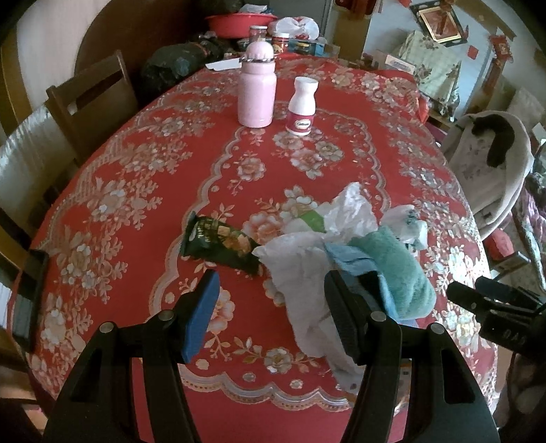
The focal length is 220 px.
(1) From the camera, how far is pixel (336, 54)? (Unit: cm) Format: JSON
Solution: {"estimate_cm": 77.8}
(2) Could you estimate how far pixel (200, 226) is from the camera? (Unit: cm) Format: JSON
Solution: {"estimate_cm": 21.8}
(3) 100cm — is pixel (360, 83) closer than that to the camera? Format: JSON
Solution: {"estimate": true}
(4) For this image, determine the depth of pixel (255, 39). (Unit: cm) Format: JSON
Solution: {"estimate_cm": 63.0}
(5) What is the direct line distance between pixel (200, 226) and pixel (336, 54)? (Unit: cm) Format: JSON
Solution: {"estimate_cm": 106.2}
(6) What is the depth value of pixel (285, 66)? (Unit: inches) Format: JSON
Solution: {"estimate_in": 26.7}
